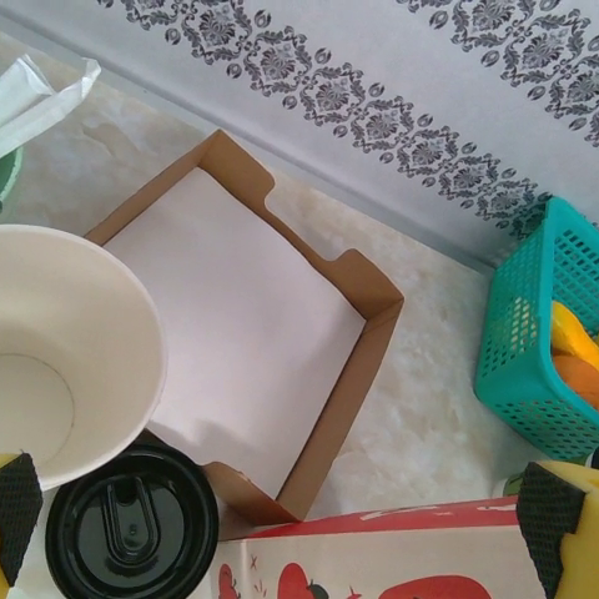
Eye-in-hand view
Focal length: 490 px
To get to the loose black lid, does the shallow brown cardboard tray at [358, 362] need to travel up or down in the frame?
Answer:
Down.
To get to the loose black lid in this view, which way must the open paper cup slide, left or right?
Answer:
Right.
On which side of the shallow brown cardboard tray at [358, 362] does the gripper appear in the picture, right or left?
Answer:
Left.
